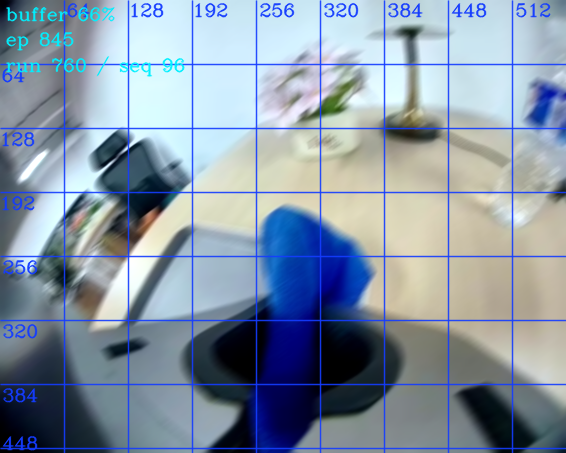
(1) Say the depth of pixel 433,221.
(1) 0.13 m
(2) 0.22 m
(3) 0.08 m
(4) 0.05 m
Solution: (1) 0.13 m
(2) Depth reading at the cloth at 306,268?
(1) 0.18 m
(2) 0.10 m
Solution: (2) 0.10 m
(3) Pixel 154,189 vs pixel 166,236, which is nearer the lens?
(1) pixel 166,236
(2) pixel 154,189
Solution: (1) pixel 166,236
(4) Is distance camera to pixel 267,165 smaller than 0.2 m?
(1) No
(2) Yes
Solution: (1) No
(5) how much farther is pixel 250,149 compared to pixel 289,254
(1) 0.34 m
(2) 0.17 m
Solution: (1) 0.34 m
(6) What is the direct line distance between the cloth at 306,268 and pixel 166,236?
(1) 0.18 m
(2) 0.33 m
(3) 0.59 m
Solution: (2) 0.33 m
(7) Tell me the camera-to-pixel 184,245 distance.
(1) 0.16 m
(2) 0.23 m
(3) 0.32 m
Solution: (2) 0.23 m
